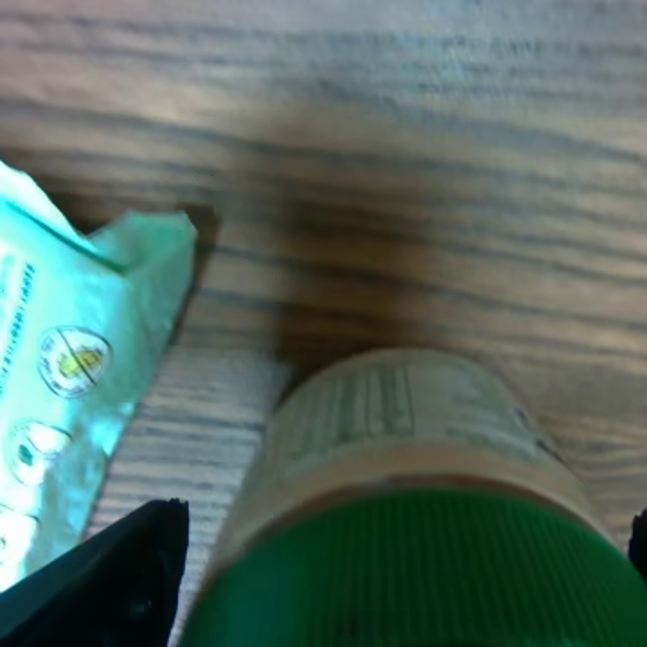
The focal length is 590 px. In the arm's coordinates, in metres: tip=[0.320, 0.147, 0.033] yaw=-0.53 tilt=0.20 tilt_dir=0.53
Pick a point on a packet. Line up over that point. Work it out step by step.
Packet: pixel (8, 313)
Where the gripper would land: (395, 429)
Gap right in the picture: about -0.065 m
Gap up in the picture: about 0.035 m
Picture right, in the arm's axes = (cos(yaw), sin(yaw)) = (cos(-0.53), sin(-0.53)) = (0.863, -0.506)
Picture up, in the arm's axes = (-sin(yaw), cos(yaw)) = (0.506, 0.863)
Move = gap right * picture right + gap up * picture up = -0.065 * (0.863, -0.506) + 0.035 * (0.506, 0.863) = (-0.038, 0.063) m
Goal = tip + move = (0.320, 0.147) + (-0.038, 0.063) = (0.282, 0.210) m
Length of the move = sqrt((-0.038)^2 + 0.063^2) = 0.074 m
Already lined up (within 0.02 m)? 0.074 >= 0.02, so no
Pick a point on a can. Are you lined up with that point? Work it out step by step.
Can: pixel (414, 536)
Where the gripper would land: (395, 429)
Gap right in the picture: about -0.002 m
Gap up in the picture: about 0.019 m, ignoring height (the point only appears below the landing spot because of the viewpoint)
Picture right, in the arm's axes = (cos(yaw), sin(yaw)) = (cos(-0.53), sin(-0.53)) = (0.863, -0.506)
Picture up, in the arm's axes = (-sin(yaw), cos(yaw)) = (0.506, 0.863)
Move = gap right * picture right + gap up * picture up = -0.002 * (0.863, -0.506) + 0.019 * (0.506, 0.863) = (0.008, 0.017) m
Goal = tip + move = (0.320, 0.147) + (0.008, 0.017) = (0.328, 0.164) m
Length of the move = sqrt(0.008^2 + 0.017^2) = 0.019 m
Lined up (within 0.02 m)? 0.019 < 0.02, so yes
